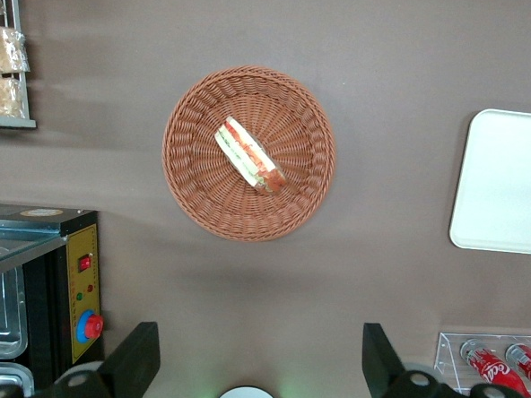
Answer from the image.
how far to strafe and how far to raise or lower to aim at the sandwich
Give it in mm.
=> 46 mm left, 82 mm up.
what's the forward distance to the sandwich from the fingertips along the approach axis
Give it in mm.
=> 396 mm.
